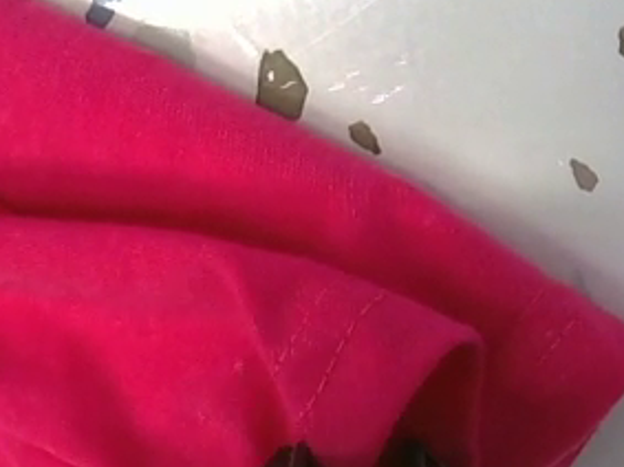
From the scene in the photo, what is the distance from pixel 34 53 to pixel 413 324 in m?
0.079

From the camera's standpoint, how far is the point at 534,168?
0.429 ft

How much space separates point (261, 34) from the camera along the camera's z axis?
14.4cm

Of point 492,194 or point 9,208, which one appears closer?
point 492,194

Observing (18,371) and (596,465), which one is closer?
(596,465)

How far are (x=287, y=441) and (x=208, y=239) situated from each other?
1.42 inches

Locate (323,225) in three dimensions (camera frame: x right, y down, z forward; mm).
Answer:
(2, -1, 138)

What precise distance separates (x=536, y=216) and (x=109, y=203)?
0.072m

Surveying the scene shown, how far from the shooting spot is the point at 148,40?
0.153 m

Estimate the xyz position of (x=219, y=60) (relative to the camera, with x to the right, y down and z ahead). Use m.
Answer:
(-0.015, -0.028, 0.149)

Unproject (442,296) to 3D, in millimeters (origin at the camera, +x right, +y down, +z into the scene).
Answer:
(20, 10, 134)

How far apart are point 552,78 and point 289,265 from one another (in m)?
0.048

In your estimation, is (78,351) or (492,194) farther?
(78,351)

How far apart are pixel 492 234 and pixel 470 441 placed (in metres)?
0.033

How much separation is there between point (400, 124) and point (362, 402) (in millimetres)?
43

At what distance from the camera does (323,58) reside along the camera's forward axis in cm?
14.0

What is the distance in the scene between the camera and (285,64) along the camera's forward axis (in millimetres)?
144

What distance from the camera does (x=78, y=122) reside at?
15.1cm

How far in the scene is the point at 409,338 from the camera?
0.127 m

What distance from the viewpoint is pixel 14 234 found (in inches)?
6.04

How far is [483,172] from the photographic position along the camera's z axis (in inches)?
5.29
